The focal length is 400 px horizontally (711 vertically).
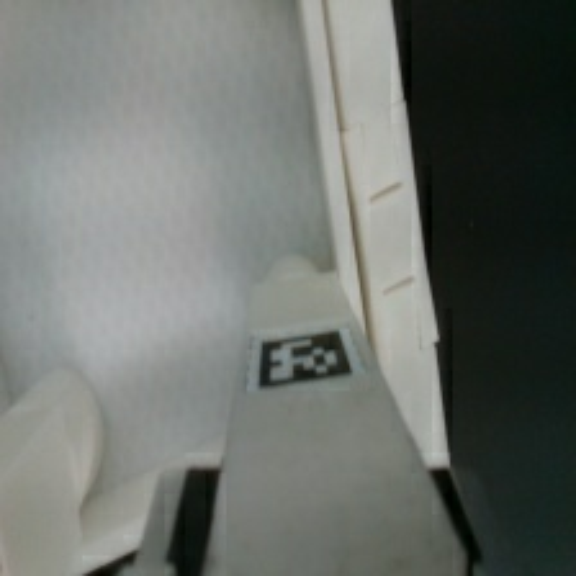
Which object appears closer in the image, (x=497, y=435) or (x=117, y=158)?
(x=117, y=158)

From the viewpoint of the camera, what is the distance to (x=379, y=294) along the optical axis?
14.7 centimetres

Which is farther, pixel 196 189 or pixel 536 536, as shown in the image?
pixel 536 536

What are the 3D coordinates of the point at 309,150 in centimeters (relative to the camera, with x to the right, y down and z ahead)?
(0.7, -3.0, 16.5)

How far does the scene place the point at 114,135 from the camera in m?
0.163

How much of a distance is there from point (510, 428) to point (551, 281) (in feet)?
0.132

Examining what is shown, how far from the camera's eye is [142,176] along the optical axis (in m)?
0.165

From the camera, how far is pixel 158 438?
176 millimetres

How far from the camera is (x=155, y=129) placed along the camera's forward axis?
0.163 m

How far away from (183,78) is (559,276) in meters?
0.165

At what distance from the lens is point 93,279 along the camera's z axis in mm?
169

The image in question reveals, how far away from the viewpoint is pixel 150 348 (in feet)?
0.566

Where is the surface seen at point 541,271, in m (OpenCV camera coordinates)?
(0.107, -0.003, 0.176)

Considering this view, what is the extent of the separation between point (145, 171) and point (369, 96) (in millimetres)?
90

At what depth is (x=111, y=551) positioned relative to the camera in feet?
0.483

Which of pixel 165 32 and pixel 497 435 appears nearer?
pixel 165 32

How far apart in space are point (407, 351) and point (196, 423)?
90 mm
